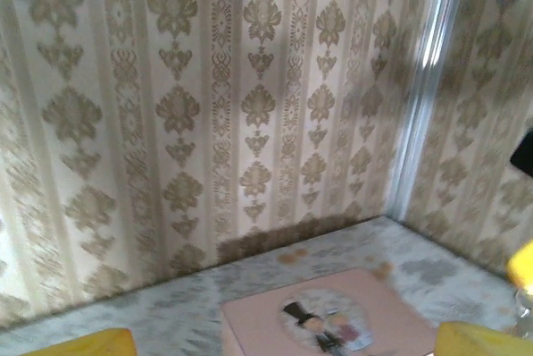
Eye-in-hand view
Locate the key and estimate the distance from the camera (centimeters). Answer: No key in this image
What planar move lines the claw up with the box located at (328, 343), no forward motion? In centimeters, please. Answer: 5.8 cm right, 24.4 cm down
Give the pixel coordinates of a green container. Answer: Not in view
